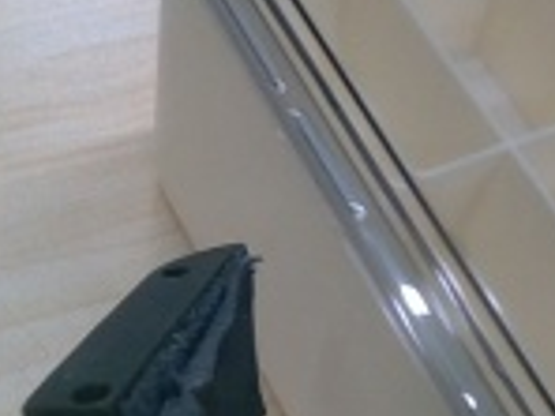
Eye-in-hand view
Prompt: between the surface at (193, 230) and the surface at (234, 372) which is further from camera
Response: The surface at (193, 230) lies farther out.

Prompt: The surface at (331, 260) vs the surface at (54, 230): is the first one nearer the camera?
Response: yes

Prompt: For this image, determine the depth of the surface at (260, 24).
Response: That's 12.7 cm.

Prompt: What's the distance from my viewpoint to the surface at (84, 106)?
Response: Close to 21.4 cm.

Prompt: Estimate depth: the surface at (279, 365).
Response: 16.9 cm from the camera.

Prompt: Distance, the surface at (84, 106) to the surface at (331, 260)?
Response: About 10.6 cm, straight-line.

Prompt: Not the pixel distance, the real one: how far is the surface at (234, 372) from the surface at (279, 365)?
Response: That's roughly 7.9 cm.

